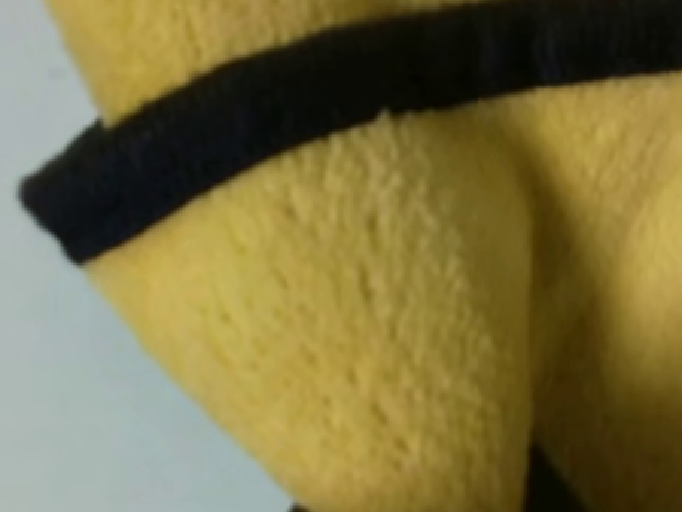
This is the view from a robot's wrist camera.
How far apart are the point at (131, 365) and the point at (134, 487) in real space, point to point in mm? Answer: ~25 mm.
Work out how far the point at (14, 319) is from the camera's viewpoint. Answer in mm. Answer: ~176 mm.
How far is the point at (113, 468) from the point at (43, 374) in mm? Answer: ~23 mm.
